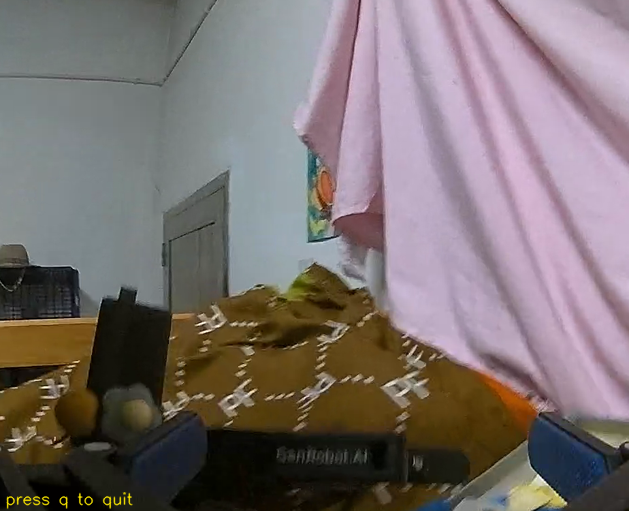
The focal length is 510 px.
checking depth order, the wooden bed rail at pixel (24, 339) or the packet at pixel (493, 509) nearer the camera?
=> the packet
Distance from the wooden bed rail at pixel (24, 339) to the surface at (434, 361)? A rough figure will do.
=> 0.49 m
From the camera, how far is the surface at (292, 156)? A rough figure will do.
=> 1.03 m
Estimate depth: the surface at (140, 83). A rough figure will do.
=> 2.36 m
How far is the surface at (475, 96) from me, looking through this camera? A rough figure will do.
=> 0.48 m
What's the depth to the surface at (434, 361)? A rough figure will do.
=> 0.41 m
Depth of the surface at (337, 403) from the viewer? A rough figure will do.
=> 0.36 m
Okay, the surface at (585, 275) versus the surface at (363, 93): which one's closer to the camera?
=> the surface at (585, 275)
